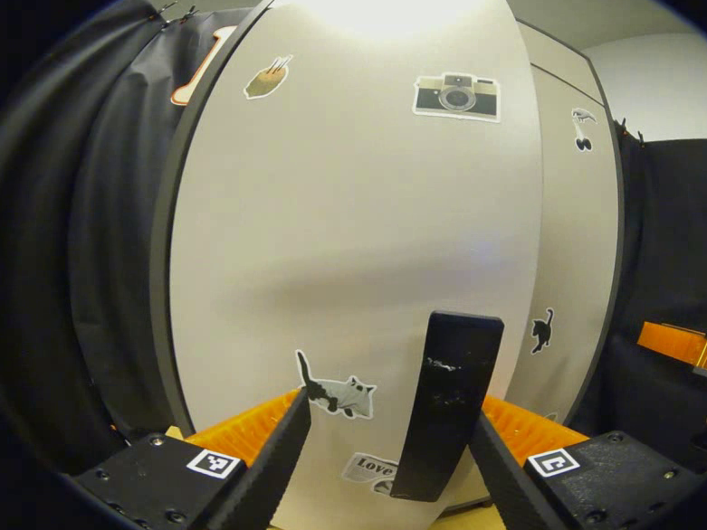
I'd like the distance from the camera to the point at (x=356, y=66). Use cm.
Answer:
15.4 cm
Distance of the point at (x=300, y=418) from the lens, in cm?
Answer:
12.5 cm
From the camera, how far is the point at (x=361, y=250), in cm?
Answer:
15.7 cm
Tell me how far into the scene the point at (x=458, y=392) sits, measured from the camera. Use cm.
Answer:
10.9 cm
I'd like to know which is nearer the camera: the point at (x=548, y=288) or the point at (x=223, y=273).
Answer:
the point at (x=223, y=273)
Can you tell how far the point at (x=521, y=279) is from the camera, in cm?
Answer:
13.6 cm
